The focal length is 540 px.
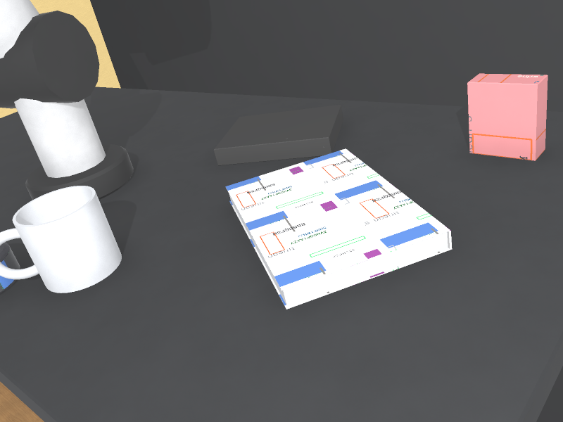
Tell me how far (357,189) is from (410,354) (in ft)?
0.70

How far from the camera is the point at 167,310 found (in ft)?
1.51

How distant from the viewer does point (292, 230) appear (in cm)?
49.5

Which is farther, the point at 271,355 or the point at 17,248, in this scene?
the point at 17,248

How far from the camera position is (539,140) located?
0.55m

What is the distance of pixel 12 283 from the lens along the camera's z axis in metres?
0.55

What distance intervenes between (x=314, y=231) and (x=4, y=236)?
291mm

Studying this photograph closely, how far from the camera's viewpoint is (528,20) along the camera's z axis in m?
0.73

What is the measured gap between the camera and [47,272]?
0.51 meters

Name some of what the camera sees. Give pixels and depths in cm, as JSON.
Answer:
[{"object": "book", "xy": [332, 226], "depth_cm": 48.7}, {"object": "mug", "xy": [65, 240], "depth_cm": 49.2}, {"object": "box", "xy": [507, 115], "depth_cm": 55.2}]

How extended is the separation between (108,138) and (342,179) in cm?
52.6

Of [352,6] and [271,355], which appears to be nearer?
[271,355]

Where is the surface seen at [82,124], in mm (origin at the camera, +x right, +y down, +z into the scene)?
(-257, -112, 692)

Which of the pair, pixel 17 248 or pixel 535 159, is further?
pixel 17 248

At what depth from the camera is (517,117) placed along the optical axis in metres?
0.55

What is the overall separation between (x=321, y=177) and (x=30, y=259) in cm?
33.4

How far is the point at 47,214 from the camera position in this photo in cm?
54.9

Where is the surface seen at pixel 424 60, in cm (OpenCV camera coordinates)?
(22.7, -24.0, 85.5)
